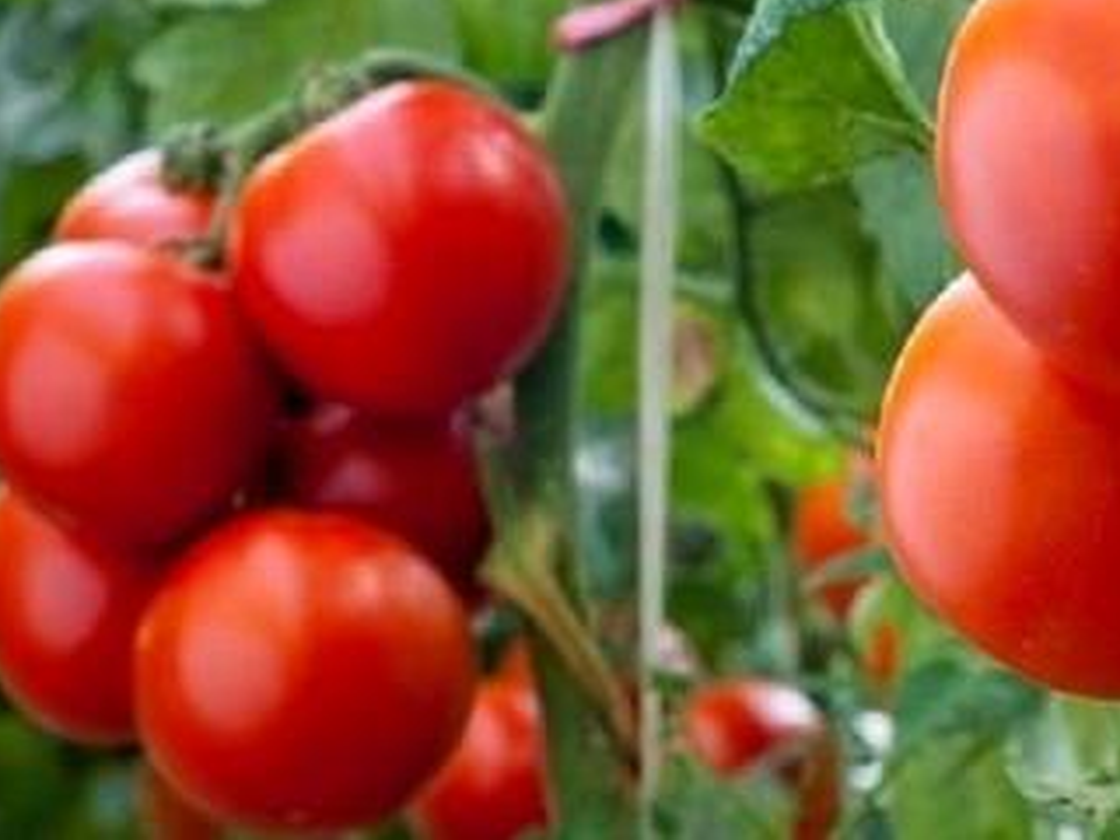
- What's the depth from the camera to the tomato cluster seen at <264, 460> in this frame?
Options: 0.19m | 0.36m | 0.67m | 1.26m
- 1.26m
